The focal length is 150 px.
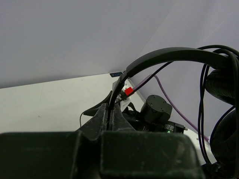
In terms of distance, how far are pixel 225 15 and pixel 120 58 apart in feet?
1.761

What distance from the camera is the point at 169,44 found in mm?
813

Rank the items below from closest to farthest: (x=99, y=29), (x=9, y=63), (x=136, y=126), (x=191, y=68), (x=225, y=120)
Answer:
(x=225, y=120) → (x=136, y=126) → (x=9, y=63) → (x=99, y=29) → (x=191, y=68)

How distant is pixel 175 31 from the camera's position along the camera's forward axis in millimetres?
774

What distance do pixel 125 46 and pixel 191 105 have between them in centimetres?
48.8

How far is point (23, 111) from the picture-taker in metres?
0.583

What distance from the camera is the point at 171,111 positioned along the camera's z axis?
0.364 metres

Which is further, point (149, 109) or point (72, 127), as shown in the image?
point (72, 127)

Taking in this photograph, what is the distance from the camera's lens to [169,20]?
0.782 metres

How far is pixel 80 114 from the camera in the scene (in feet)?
2.258

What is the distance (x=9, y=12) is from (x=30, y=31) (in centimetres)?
7.9

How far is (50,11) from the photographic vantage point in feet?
1.514

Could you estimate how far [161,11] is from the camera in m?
0.739

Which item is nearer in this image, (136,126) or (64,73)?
(136,126)

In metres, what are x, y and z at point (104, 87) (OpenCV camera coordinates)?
(-0.070, -0.020, 0.864)

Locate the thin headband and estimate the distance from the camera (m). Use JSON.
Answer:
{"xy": [164, 56], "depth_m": 0.106}

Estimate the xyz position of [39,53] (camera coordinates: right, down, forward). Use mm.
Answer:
(-302, -147, 569)

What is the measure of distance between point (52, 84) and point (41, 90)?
5.8cm
